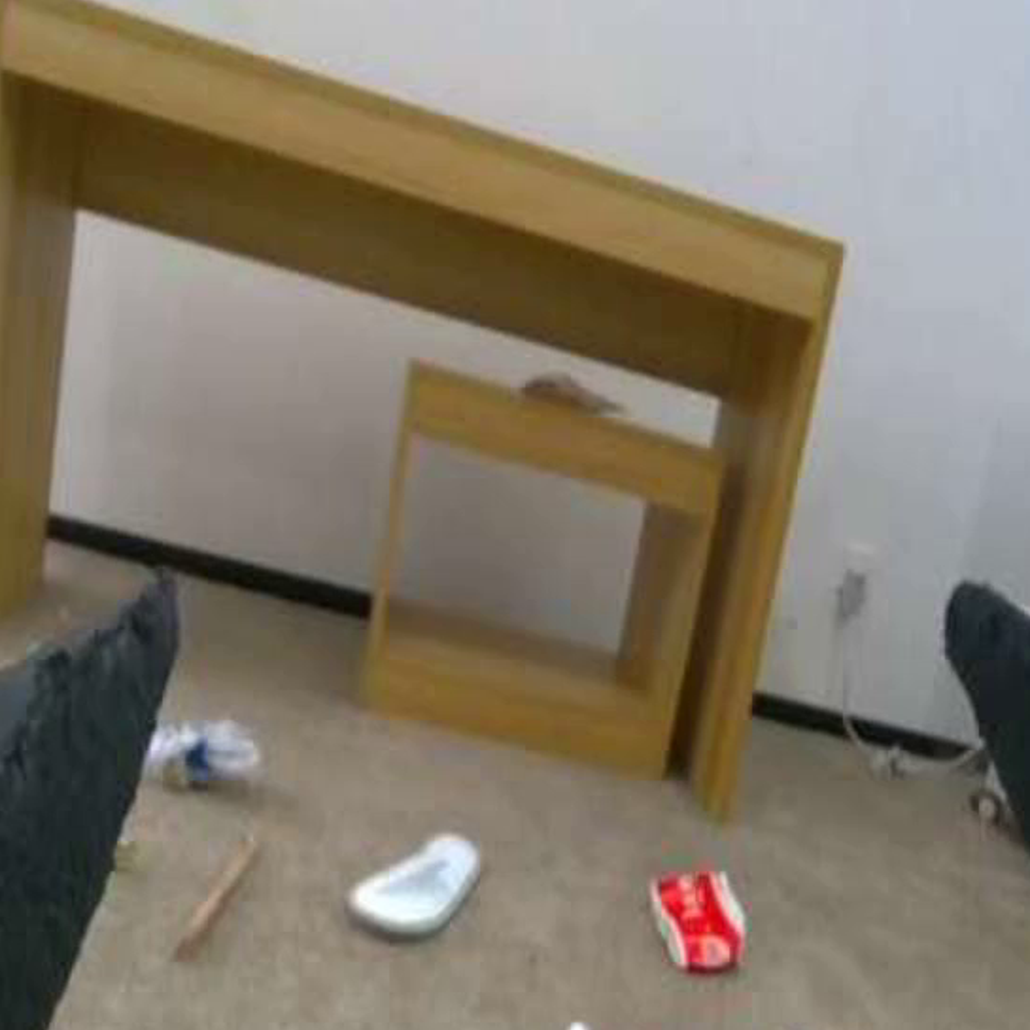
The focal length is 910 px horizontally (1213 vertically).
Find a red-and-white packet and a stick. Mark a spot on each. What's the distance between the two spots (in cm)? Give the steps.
Red-and-white packet: pixel (698, 909), depth: about 124.0 cm
Stick: pixel (237, 866), depth: about 109.4 cm
Gap across the image: about 59.7 cm
Depth gap = 124.0 - 109.4 = 14.6 cm
Total distance = sqrt(gap across the image^2 + depth gap^2) = sqrt(59.7^2 + 14.6^2) = 61.5 cm
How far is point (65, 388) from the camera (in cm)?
204.5
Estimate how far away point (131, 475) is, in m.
2.083
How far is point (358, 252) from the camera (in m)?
1.760
